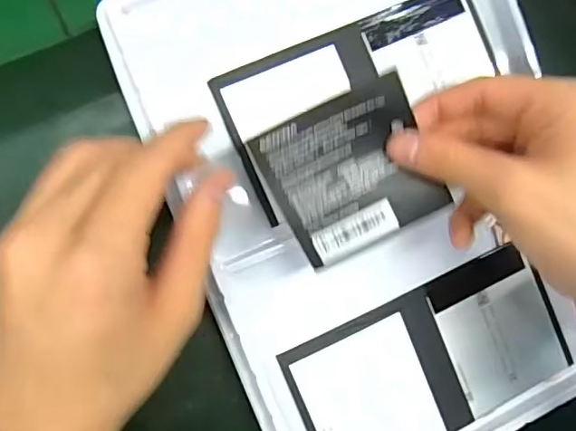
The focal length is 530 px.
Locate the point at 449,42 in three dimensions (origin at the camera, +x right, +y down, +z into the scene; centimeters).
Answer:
(10.0, -10.8, 33.0)

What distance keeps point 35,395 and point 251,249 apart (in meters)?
0.14

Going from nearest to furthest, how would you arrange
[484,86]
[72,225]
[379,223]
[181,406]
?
[72,225], [484,86], [379,223], [181,406]

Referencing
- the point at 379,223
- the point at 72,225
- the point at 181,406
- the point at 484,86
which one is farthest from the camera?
the point at 181,406

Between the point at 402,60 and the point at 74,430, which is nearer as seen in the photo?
the point at 74,430

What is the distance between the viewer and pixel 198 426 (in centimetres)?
31.9

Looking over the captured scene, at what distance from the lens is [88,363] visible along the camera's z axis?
19.4 centimetres

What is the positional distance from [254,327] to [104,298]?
127 mm

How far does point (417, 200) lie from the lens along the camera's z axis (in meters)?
0.27

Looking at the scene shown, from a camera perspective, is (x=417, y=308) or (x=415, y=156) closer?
(x=415, y=156)

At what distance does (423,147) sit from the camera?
25.3cm

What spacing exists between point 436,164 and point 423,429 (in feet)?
0.69

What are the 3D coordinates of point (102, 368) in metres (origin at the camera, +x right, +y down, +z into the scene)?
(-0.069, 0.057, 0.199)

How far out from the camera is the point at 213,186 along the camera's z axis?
224 millimetres

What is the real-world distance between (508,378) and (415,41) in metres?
0.22

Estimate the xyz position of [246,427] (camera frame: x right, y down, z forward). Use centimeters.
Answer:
(-2.5, 13.0, 32.5)

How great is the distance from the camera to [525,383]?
33.6 cm

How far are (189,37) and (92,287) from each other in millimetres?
168

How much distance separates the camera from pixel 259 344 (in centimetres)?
30.0

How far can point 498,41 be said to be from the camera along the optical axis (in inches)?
13.51

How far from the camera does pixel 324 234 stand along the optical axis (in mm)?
271

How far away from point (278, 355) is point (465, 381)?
120mm

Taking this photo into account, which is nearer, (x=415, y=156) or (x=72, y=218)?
(x=72, y=218)
